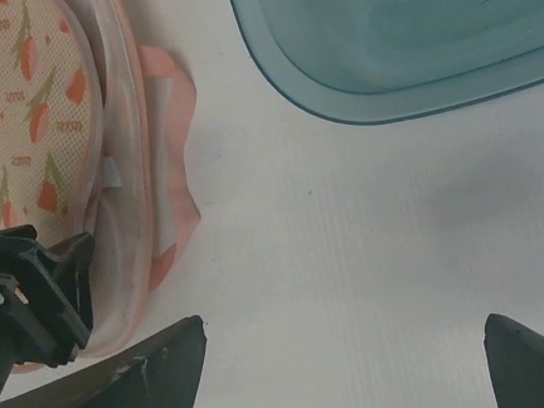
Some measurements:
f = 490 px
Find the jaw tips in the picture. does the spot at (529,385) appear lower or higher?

Lower

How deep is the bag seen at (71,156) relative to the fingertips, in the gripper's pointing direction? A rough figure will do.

19 cm

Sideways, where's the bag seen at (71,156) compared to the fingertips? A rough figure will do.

Left by 19 cm

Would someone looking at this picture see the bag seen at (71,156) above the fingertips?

Yes

